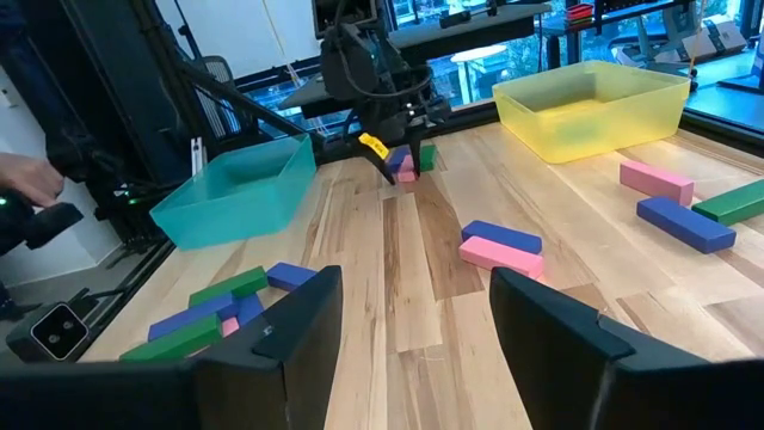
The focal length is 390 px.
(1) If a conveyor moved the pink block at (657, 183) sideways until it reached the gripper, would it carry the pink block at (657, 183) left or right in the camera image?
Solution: left
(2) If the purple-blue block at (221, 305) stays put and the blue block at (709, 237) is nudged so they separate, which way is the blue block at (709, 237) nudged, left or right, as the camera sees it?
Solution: right
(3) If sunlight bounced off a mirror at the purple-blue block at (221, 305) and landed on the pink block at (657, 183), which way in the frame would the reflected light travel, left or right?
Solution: right
